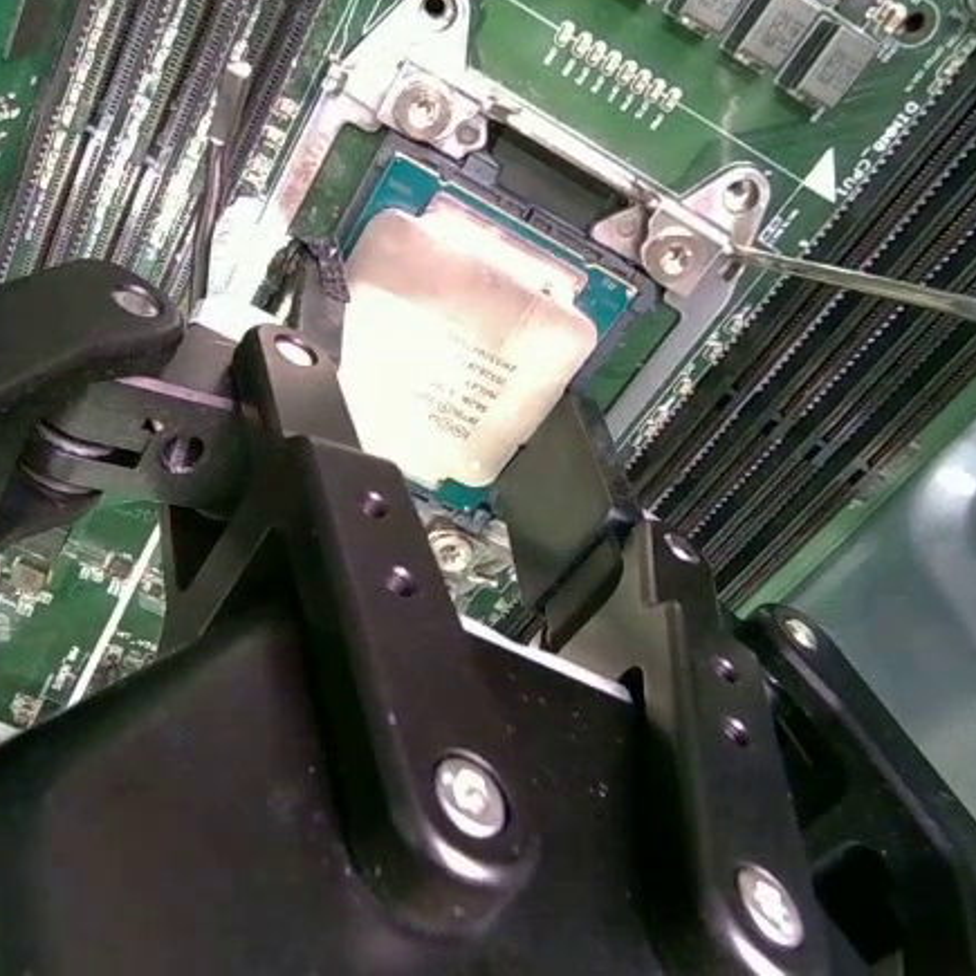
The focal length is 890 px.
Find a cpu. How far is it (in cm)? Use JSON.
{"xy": [465, 360], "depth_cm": 15.3}
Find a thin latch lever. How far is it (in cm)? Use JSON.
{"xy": [914, 295], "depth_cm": 10.7}
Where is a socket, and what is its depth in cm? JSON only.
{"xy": [521, 178], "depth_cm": 14.3}
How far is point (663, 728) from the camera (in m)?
0.087
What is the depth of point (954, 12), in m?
0.128
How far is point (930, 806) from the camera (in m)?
0.095
